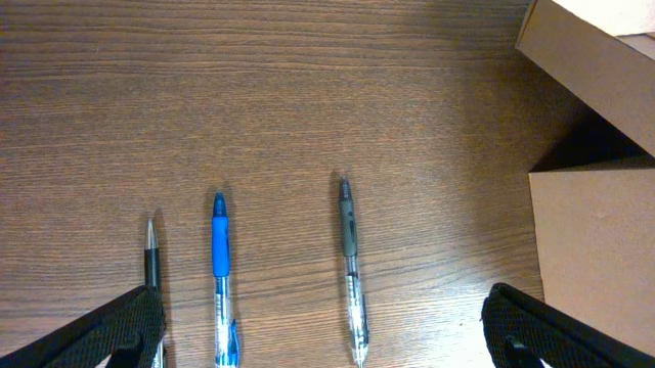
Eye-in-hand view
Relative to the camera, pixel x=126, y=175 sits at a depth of 22.6 cm.
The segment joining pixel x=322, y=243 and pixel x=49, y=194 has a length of 18.7 cm.
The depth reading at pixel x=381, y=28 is 24.8 cm.
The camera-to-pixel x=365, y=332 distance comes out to 24.5 cm.
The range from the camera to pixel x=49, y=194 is 22.0 cm.
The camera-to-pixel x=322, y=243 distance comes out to 24.3 cm.
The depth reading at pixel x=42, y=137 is 21.9 cm.
